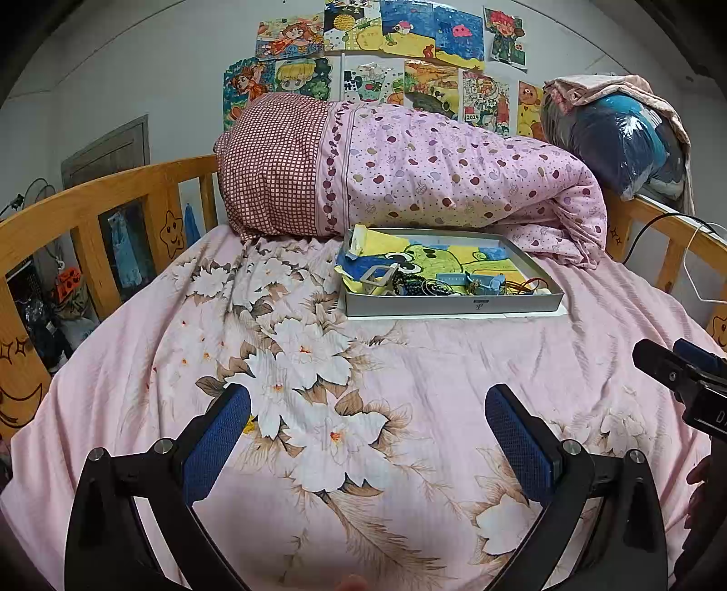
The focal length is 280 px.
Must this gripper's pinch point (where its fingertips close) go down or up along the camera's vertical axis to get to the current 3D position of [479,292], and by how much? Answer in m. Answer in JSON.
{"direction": "up", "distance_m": 0.054}

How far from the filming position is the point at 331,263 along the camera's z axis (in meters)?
0.467

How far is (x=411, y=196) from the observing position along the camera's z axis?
0.494 metres

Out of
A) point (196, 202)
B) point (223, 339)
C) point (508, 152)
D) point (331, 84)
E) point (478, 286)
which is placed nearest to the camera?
point (223, 339)

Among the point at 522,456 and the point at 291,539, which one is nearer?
the point at 522,456

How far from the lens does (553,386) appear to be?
24.8cm

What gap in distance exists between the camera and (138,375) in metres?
0.206

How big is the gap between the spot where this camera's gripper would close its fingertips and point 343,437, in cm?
10.4

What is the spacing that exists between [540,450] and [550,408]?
22.2 cm

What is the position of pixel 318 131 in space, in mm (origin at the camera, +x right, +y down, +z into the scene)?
(-99, -376, 510)

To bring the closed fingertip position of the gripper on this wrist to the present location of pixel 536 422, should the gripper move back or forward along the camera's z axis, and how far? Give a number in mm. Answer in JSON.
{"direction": "back", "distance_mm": 57}

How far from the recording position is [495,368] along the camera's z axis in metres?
0.278

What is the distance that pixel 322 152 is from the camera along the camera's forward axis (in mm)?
499

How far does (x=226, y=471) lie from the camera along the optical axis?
0.550 ft

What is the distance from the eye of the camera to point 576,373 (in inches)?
10.13

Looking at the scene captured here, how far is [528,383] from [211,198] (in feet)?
2.568

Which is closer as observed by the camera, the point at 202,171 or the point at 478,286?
the point at 478,286

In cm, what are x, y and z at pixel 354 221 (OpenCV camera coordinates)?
(-2.0, -16.6, 53.0)

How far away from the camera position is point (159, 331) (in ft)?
0.883

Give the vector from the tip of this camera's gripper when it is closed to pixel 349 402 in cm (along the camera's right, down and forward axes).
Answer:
(-1.4, 5.1, 11.0)

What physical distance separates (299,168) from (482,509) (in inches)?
23.05

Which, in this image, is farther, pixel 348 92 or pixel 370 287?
pixel 348 92

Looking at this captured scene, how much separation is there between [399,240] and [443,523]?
499 mm

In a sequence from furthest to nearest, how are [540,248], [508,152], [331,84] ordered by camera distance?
1. [331,84]
2. [540,248]
3. [508,152]

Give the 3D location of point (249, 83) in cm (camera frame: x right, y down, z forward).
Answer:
(-51.1, -98.3, 85.9)

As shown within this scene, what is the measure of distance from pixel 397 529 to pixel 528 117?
161.0 centimetres

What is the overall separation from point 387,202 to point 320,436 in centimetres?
42.7
